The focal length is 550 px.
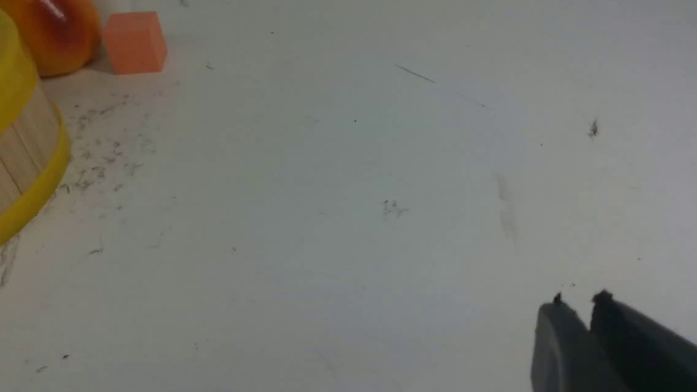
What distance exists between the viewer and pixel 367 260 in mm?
297

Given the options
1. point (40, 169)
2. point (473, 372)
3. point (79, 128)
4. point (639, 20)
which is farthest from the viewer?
point (639, 20)

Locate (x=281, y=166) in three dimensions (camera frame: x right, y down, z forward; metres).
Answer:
(-0.043, -0.019, 0.359)

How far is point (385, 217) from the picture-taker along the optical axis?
0.32 metres

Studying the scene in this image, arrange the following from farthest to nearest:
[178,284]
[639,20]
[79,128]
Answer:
[639,20] > [79,128] > [178,284]

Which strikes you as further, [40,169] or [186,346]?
[40,169]

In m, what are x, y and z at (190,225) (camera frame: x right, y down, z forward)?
(-0.091, 0.017, 0.324)

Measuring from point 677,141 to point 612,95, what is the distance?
2.41 inches

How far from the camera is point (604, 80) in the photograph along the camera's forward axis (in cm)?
41.5

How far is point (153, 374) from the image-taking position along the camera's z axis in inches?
9.98

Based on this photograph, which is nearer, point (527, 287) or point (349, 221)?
point (527, 287)

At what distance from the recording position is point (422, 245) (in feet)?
0.99

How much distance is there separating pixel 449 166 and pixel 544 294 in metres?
0.11

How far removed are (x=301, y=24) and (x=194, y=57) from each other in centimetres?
10.1

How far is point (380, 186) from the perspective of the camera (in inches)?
13.38

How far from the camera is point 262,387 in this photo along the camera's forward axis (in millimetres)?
246

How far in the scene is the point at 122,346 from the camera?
266 millimetres

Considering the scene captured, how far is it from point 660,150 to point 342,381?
25.3cm

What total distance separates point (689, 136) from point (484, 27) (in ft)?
0.64

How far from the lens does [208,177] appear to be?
1.163ft

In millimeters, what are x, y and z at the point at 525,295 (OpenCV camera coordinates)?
(88, 50, 274)

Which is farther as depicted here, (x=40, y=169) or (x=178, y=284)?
(x=40, y=169)

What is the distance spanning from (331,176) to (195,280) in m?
0.11
